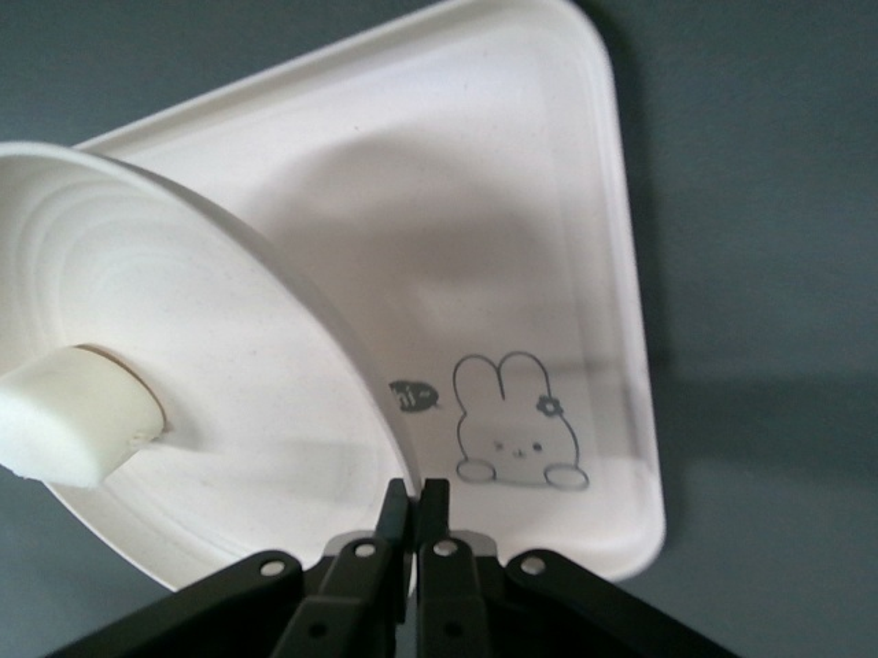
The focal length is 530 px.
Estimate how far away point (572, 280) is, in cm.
18.7
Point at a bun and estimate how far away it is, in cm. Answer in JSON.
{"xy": [77, 417], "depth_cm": 17.3}
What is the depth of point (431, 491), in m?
0.153
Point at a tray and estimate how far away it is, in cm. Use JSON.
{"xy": [550, 273], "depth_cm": 18.9}
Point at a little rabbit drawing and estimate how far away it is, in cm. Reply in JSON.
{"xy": [519, 425], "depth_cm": 21.9}
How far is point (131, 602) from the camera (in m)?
0.432
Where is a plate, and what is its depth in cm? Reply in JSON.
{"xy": [259, 411], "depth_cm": 18.0}
